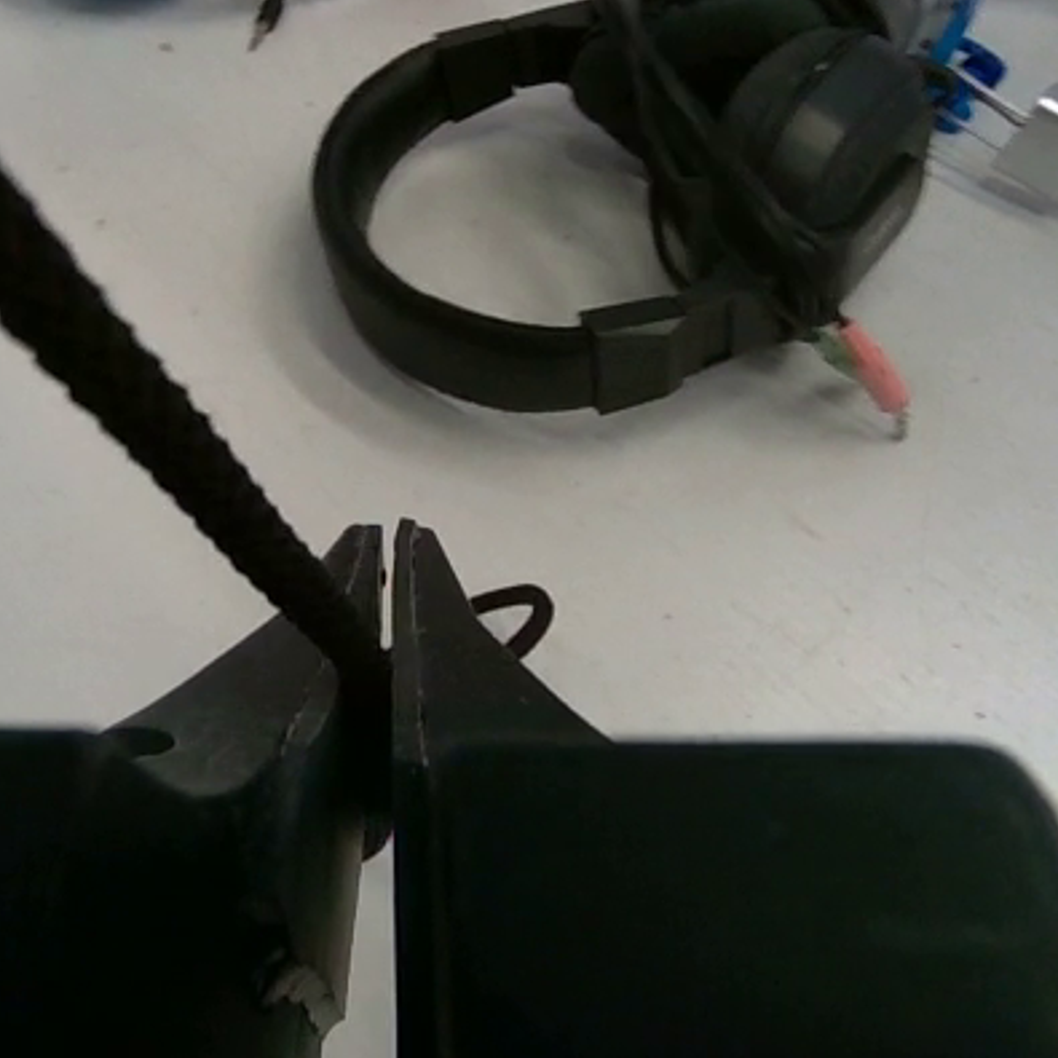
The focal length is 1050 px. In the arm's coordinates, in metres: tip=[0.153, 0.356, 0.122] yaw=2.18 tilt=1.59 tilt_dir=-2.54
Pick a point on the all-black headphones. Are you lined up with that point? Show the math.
All-black headphones: at (807, 143)
Spot straight below the gripper: (400, 829)
Error right in the image ≈ 0.103 m
Error up in the image ≈ 0.150 m
Image right, in the arm's axes = (cos(yaw), sin(yaw)) = (cos(2.18), sin(2.18)) = (-0.572, 0.820)
Image up, in the arm's axes = (-sin(yaw), cos(yaw)) = (-0.820, -0.572)
Move = error right * image right + error up * image up = 0.103 * (-0.572, 0.820) + 0.150 * (-0.820, -0.572) = (-0.182, -0.001) m
New position = tip + move = (0.153, 0.356) + (-0.182, -0.001) = (-0.029, 0.355) m
Length of the move = sqrt((-0.182)^2 + (-0.001)^2) = 0.182 m
Lined up (within 0.02 m)? 0.182 >= 0.02, so no
